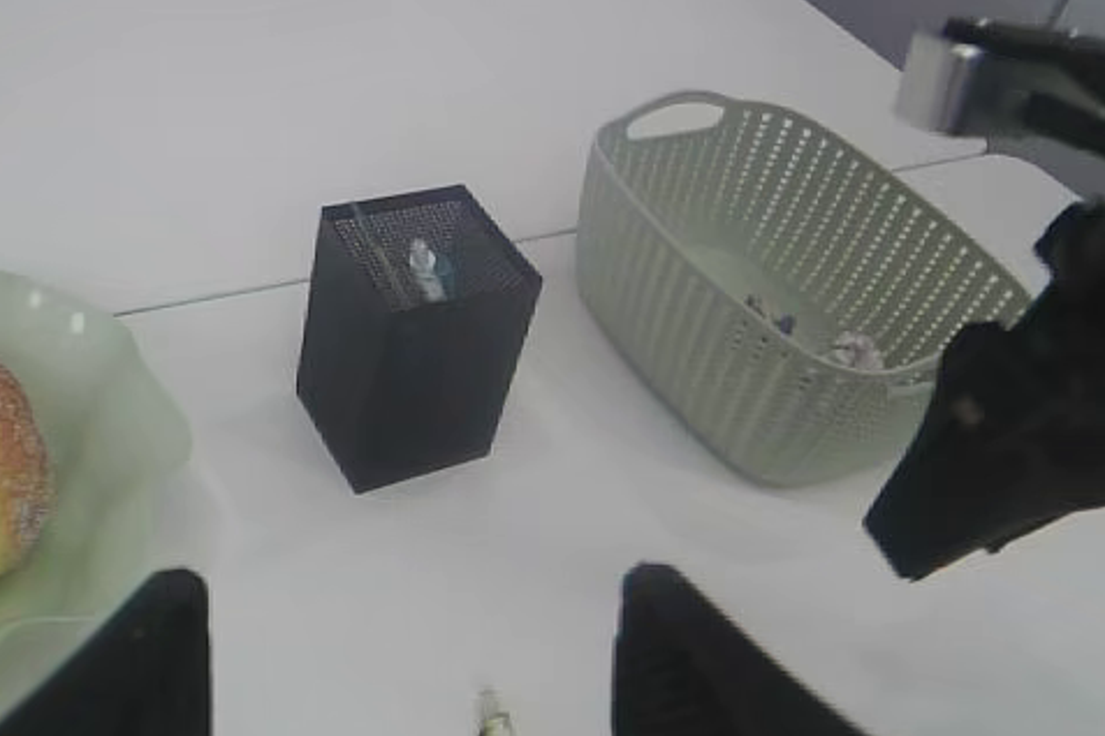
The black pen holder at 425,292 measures 9.4 centimetres across.
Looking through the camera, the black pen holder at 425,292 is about 44.5 centimetres away.
